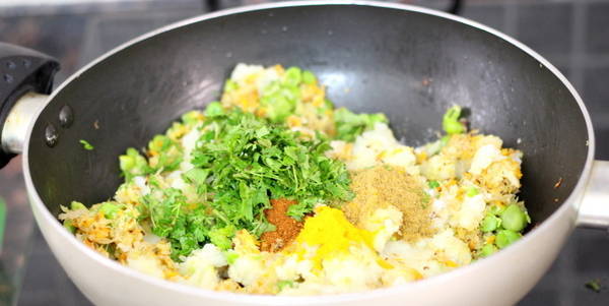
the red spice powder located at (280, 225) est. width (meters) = 0.02
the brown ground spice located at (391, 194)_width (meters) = 0.04
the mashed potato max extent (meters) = 0.20
